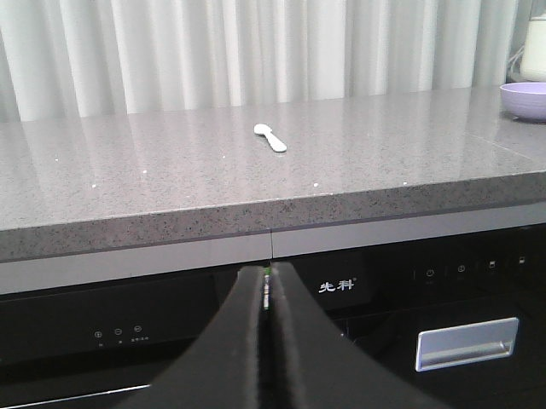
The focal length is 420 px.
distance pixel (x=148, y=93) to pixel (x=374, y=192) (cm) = 76
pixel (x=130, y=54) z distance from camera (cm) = 104
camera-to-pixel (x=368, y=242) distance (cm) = 56
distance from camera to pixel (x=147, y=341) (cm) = 56
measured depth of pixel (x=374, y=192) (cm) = 52
